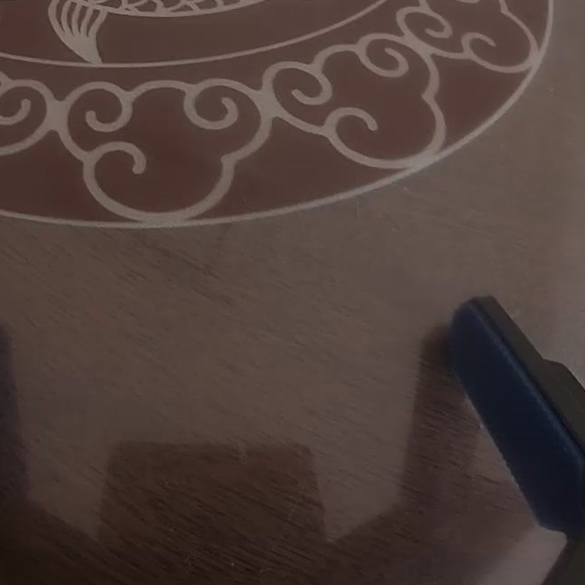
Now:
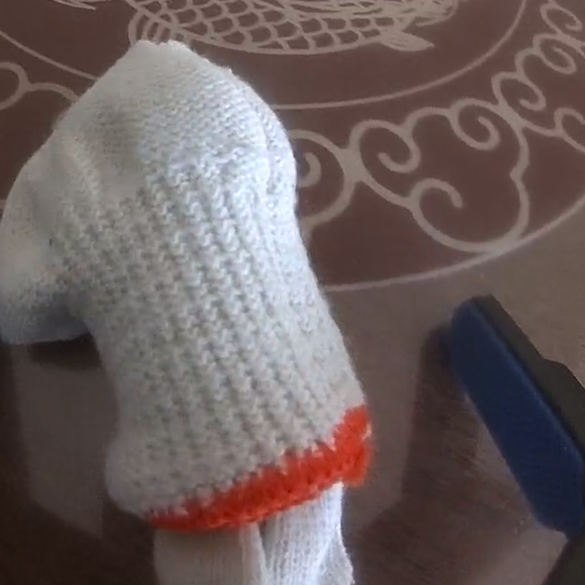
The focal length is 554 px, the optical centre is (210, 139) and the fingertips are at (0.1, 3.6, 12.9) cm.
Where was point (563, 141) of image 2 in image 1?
[472, 62]
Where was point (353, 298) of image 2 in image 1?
[281, 224]
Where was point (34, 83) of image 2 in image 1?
out of view
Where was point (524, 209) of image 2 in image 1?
[440, 126]
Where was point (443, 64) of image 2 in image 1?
[347, 6]
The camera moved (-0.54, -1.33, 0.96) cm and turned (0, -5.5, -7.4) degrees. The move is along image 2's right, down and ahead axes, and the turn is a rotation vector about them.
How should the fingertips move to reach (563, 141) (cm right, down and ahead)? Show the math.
Match in image 1: (472, 62)
Lens distortion: too large to triangulate
Estimated depth ≈ 14.2 cm
Right of the camera ≈ 10.6 cm
Down from the camera ≈ 0.1 cm
From the fingertips = (right, down, depth) − fingertips = (10.6, 0.1, 14.2) − (0.1, 3.6, 12.9) = (10.5, -3.5, 1.3) cm
Between the fingers? no
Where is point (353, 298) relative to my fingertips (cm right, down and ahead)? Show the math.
Match in image 1: (281, 224)
Lens distortion: too large to triangulate
Estimated depth ≈ 11.7 cm
Right of the camera ≈ 3.2 cm
Down from the camera ≈ 3.5 cm
From the fingertips = (right, down, depth) − fingertips = (3.2, 3.5, 11.7) − (0.1, 3.6, 12.9) = (3.1, -0.1, -1.2) cm
Between the fingers? maybe
